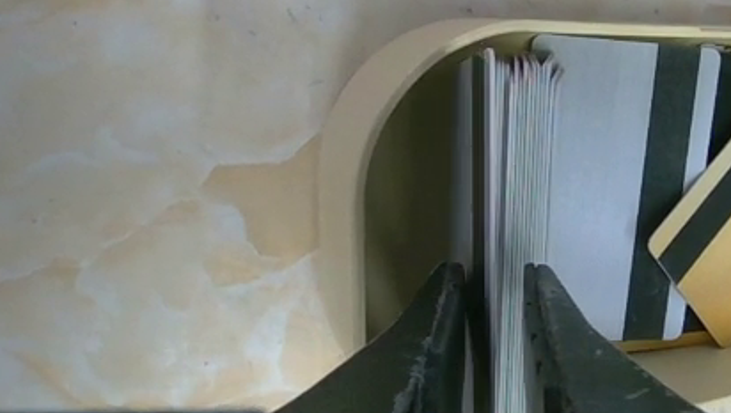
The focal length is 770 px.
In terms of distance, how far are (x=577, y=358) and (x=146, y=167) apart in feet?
0.395

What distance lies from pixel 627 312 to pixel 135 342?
0.130 meters

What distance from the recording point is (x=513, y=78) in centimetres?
13.9

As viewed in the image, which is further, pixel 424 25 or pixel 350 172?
pixel 424 25

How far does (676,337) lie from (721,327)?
0.052ft

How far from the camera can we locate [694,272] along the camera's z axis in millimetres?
210

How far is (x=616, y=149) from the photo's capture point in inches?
7.89

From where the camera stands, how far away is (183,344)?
196 millimetres

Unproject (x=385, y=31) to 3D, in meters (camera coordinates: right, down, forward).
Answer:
(0.006, -0.043, 0.190)

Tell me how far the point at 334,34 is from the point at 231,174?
0.041m

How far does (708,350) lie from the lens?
0.219m

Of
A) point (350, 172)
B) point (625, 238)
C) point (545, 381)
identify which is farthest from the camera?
point (625, 238)

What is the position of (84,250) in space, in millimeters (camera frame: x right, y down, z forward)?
(-62, 10, 184)

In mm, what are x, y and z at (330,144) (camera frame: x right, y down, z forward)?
(-7, -14, 175)

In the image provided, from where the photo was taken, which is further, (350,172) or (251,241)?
(251,241)

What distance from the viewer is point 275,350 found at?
0.203 metres

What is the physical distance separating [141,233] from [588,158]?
113 mm

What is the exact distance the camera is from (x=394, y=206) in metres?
0.189

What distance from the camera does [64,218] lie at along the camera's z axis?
18.2 centimetres

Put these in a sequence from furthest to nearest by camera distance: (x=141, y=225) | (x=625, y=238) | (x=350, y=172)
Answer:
(x=625, y=238)
(x=141, y=225)
(x=350, y=172)

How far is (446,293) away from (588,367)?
37 millimetres

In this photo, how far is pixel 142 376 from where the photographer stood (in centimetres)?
19.5
